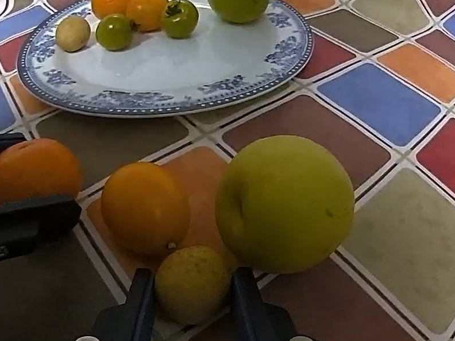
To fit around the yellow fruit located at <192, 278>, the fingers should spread 0.025 meters.
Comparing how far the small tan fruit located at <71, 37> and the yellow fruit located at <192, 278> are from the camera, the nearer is the yellow fruit.
